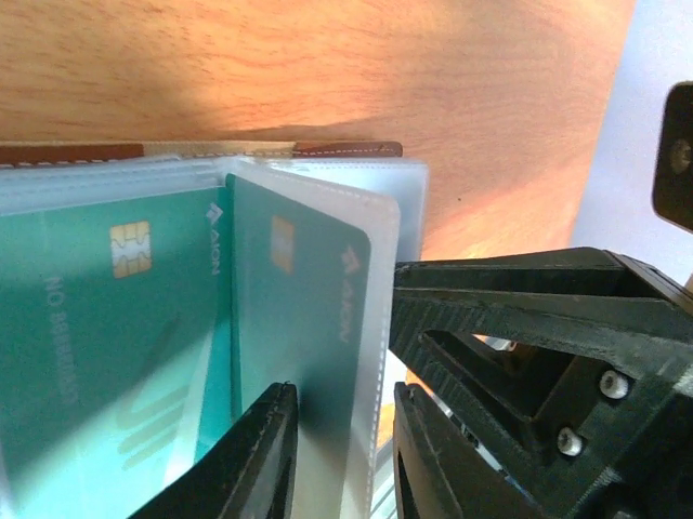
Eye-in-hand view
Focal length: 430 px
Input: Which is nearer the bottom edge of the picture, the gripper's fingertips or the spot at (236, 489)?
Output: The spot at (236, 489).
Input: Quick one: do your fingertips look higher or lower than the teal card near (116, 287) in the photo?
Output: Lower.
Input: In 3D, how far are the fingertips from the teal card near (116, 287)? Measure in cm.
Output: 5.5 cm.
